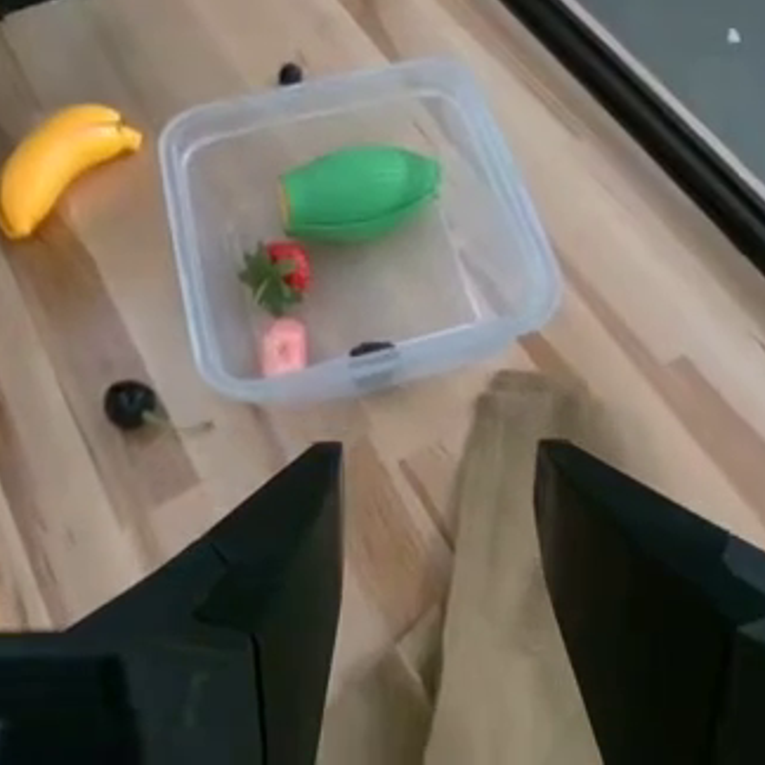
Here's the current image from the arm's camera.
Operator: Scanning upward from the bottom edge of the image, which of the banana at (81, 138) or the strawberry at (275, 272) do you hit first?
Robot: the strawberry
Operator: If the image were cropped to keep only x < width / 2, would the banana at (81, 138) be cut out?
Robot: no
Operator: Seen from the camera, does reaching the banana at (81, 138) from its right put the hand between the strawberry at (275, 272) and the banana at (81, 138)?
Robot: yes
